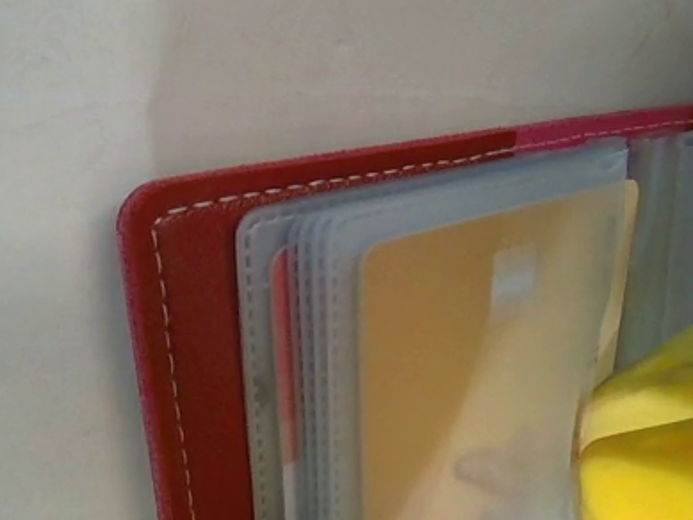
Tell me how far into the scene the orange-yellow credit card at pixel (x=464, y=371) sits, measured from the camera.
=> Around 9.7 centimetres.
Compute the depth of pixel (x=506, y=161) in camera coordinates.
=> Around 10.1 centimetres.
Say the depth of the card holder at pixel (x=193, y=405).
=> Around 7.8 centimetres.
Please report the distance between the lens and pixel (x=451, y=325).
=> Around 9.3 centimetres.
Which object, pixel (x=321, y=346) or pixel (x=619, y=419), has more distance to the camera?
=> Pixel (x=619, y=419).
